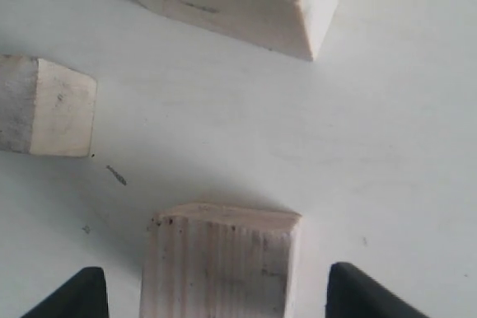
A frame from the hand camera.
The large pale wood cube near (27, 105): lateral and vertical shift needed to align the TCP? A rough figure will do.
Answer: 8 centimeters to the left; 4 centimeters up
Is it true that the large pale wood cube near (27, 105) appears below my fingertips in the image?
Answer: no
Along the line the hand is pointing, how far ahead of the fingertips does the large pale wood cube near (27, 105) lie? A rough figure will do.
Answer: 7 centimeters
